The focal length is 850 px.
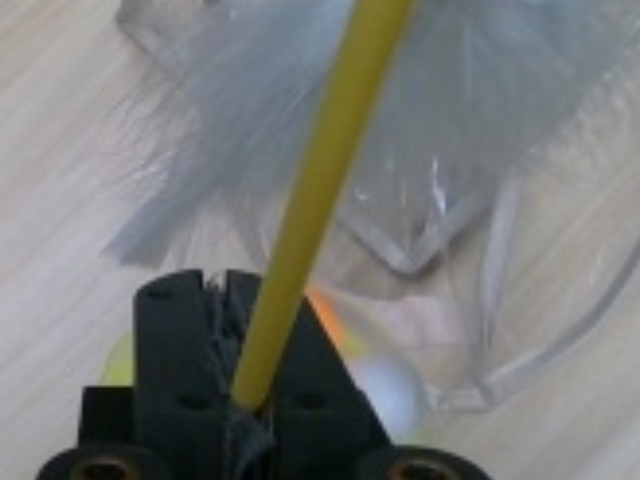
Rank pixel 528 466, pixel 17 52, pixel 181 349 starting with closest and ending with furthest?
pixel 181 349 → pixel 528 466 → pixel 17 52

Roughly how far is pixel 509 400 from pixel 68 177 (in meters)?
0.24

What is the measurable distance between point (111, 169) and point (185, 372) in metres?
0.36

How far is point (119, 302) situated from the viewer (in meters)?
0.42

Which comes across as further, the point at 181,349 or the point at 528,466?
the point at 528,466

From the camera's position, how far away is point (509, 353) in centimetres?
41.6

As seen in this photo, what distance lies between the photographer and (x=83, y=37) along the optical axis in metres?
0.45

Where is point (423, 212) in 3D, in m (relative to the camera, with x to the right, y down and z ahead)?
(0.047, -0.012, 0.425)

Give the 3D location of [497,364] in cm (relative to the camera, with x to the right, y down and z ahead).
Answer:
(8.0, 5.9, 41.5)

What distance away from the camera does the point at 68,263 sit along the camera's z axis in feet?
1.39

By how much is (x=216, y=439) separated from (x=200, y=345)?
20mm

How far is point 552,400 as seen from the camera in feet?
1.35

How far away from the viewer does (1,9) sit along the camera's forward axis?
0.45 metres

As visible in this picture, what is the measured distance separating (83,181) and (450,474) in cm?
38.3

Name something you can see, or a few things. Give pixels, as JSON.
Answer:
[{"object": "thin yellow wand", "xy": [349, 107]}]

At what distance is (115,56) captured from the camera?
0.45 meters

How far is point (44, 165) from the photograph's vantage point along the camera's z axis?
43.4 cm
